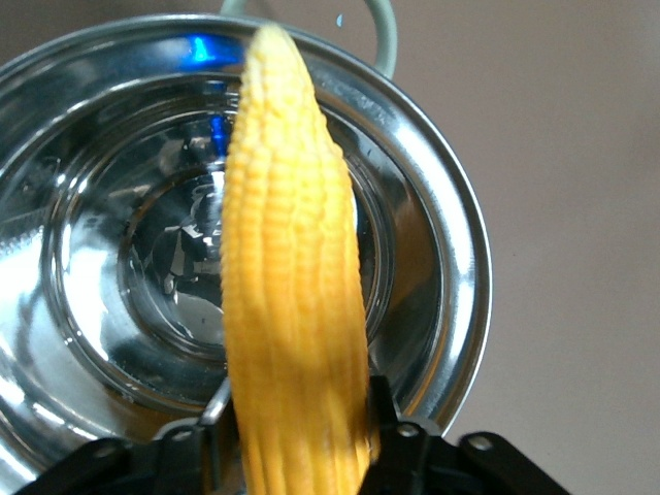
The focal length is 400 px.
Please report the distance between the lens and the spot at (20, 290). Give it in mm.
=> 188
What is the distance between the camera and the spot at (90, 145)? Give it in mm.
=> 190
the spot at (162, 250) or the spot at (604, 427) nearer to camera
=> spot at (162, 250)
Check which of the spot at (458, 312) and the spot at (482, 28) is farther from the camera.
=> spot at (482, 28)
